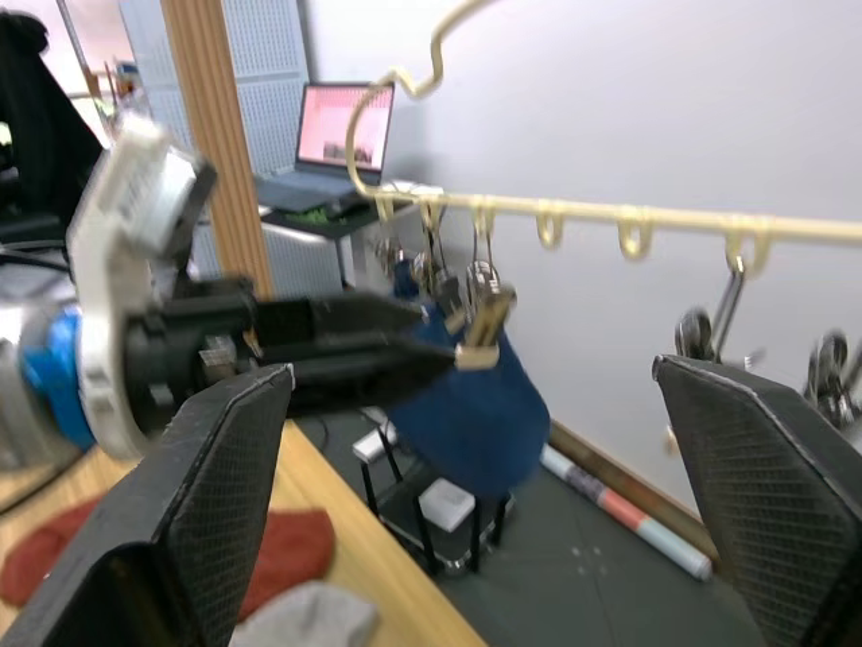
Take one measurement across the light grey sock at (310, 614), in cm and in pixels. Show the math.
True size ≈ 8.0 cm
Endpoints: (252, 614), (376, 614)
Size in pixels = 376 - 252 = 124 px
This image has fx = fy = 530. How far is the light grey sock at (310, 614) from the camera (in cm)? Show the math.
Depth = focal length · true size / size in pixels = 530 · 8.0 / 124 = 34.2 cm
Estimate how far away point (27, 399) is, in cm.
16.1
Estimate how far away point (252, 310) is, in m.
0.189
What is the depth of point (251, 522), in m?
0.080
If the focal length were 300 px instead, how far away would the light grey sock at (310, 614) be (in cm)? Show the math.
Depth = focal length · true size / size in pixels = 300 · 8.0 / 124 = 19.4 cm
